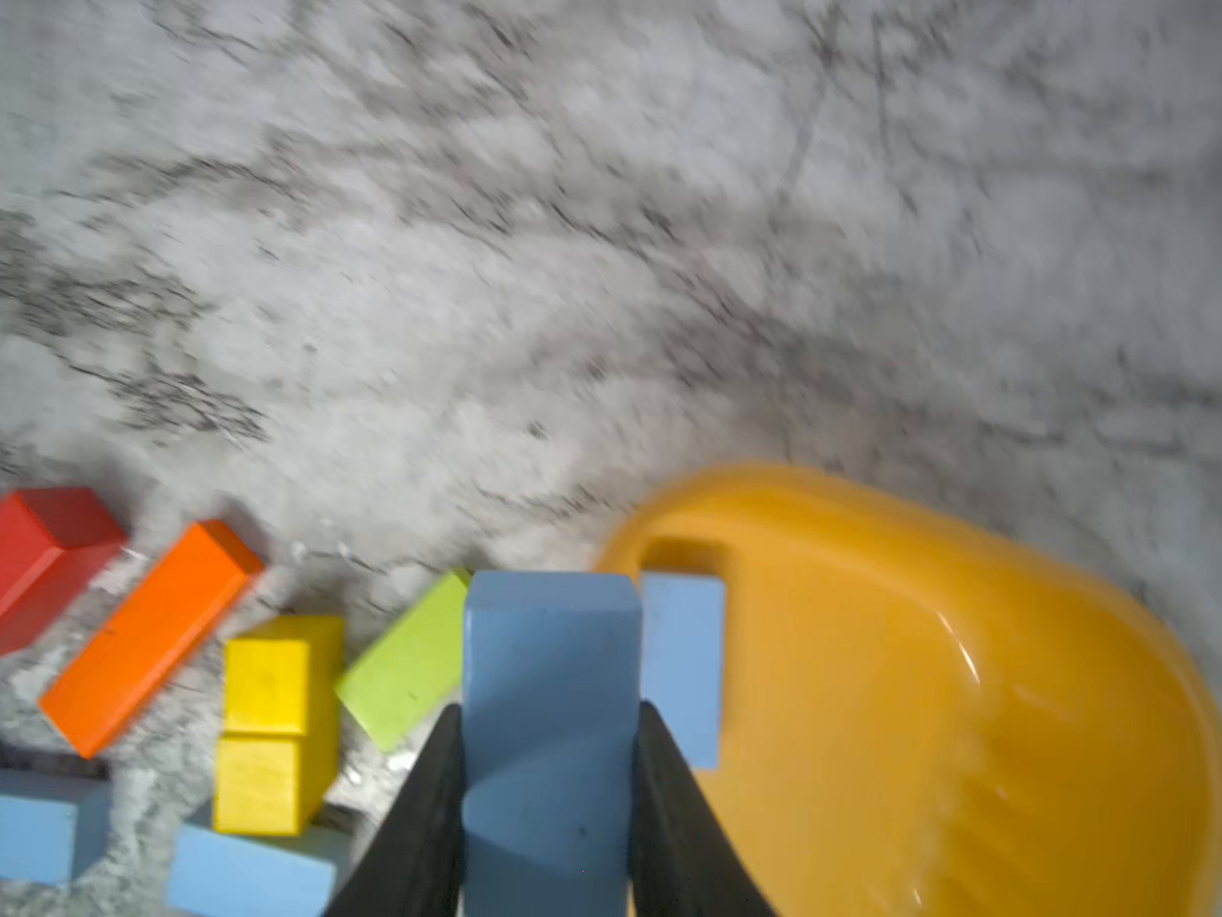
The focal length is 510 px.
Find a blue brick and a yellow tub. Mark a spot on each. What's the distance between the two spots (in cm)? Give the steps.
Blue brick: pixel (550, 634), depth ≈ 8.1 cm
Yellow tub: pixel (1025, 715), depth ≈ 17.1 cm
Difference in the image plane ≈ 16.8 cm
Depth difference = 17.1 - 8.1 = 9.0 cm
Total distance = √(difference in the image plane² + depth difference²) = √(16.8² + 9.0²) = 19.1 cm
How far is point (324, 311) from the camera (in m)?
0.216
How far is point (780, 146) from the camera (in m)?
0.211
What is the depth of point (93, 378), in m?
0.218
